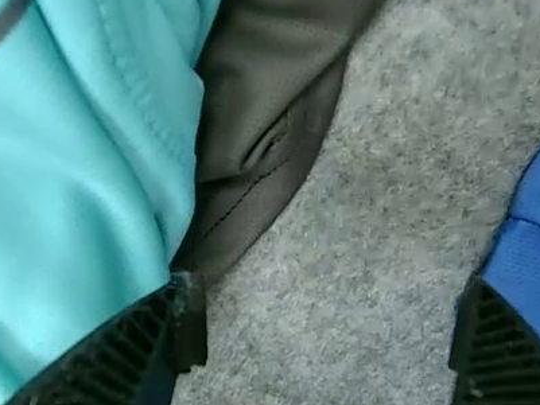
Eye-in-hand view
1. How much deeper does pixel (286, 277) sit in the image than pixel (26, 2)?
Options: 9 centimetres | 36 centimetres | 5 centimetres | 18 centimetres
9 centimetres
2. how far behind pixel (34, 143), depth-wise, is pixel (521, 84)?
Options: 6 centimetres | 1 centimetre | 3 centimetres
6 centimetres
3. how far between pixel (459, 259) and pixel (26, 2)
Options: 14 centimetres | 7 centimetres
14 centimetres
4. Taking depth into account, what's the distance between pixel (286, 277) and pixel (224, 393)?
Options: 8 centimetres | 4 centimetres
4 centimetres
